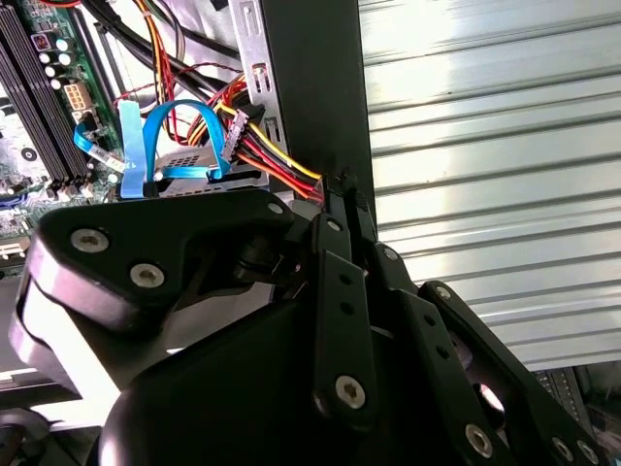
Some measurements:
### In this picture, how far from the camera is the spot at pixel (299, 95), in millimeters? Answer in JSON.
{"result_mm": 162}

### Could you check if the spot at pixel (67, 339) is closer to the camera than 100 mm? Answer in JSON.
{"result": true}

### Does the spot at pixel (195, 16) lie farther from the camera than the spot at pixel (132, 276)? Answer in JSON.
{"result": true}

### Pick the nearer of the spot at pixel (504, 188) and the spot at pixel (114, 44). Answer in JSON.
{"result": "spot at pixel (114, 44)"}

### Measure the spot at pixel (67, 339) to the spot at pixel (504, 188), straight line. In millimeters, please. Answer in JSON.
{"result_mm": 396}

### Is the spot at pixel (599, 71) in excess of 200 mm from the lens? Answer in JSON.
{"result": true}

